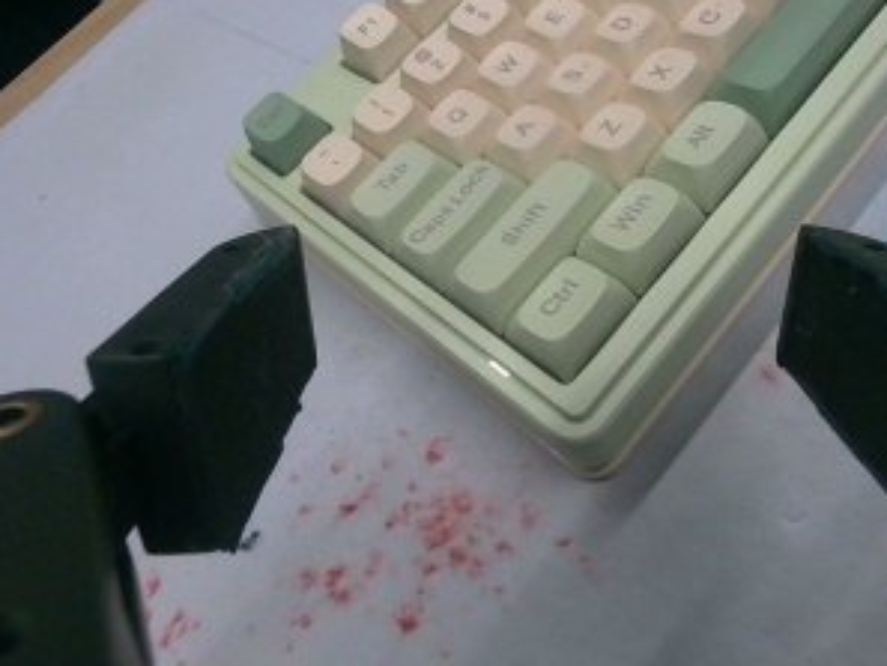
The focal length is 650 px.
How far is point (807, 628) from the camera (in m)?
0.112
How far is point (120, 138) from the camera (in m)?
0.273
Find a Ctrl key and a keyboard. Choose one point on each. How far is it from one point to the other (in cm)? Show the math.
Ctrl key: pixel (571, 312), depth ≈ 12.6 cm
Keyboard: pixel (562, 141), depth ≈ 15.2 cm
Difference in the image plane ≈ 4.0 cm
Depth difference = 15.2 - 12.6 = 2.6 cm
Distance = √(difference in the image plane² + depth difference²) = √(4.0² + 2.6²) = 4.8 cm
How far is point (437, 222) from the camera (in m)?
0.147
